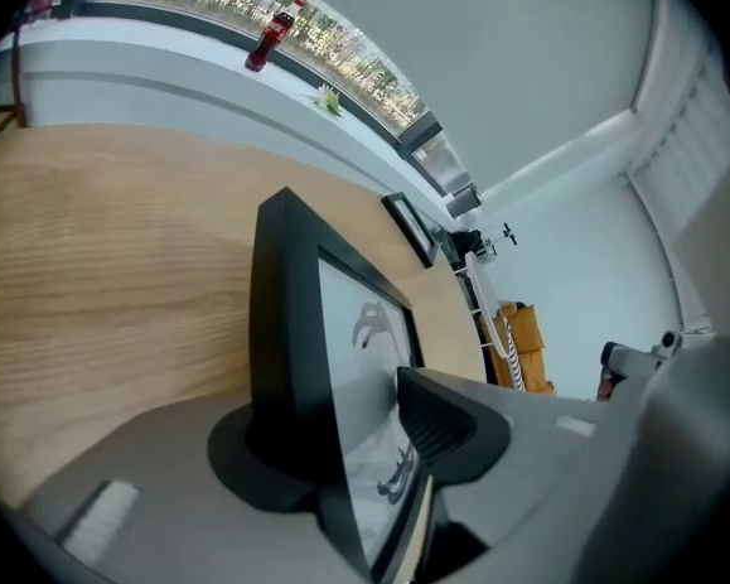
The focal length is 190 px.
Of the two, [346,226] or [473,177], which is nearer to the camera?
[346,226]

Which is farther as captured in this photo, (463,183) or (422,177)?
(463,183)

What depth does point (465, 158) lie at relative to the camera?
971 millimetres

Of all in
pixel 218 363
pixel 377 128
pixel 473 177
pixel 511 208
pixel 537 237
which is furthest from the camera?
pixel 537 237

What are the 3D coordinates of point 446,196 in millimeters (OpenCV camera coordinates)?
(690, -797, 1404)

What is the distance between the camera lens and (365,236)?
9.22 inches

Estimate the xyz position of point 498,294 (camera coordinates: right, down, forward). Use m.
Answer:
(1.732, 0.052, 2.176)

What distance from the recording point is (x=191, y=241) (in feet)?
0.299

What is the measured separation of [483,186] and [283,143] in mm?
1532

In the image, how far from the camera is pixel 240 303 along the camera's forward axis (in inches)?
4.16

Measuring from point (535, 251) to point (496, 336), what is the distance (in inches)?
79.61

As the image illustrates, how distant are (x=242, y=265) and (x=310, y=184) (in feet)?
0.437

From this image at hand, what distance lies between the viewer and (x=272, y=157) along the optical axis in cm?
16.4

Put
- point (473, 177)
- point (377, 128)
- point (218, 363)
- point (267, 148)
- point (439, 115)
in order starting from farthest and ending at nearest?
point (473, 177) > point (377, 128) > point (439, 115) > point (267, 148) > point (218, 363)

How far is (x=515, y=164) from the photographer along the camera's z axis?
105.5cm

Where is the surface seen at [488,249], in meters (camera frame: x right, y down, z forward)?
(1.263, -0.424, 1.710)

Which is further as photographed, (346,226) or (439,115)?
(439,115)

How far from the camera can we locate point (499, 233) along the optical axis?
1.679 m

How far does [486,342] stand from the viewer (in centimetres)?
179.5

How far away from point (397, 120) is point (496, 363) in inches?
88.03

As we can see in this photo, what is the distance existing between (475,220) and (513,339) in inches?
56.92

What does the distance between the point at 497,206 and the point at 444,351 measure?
166.1 cm

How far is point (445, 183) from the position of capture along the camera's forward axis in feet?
4.717
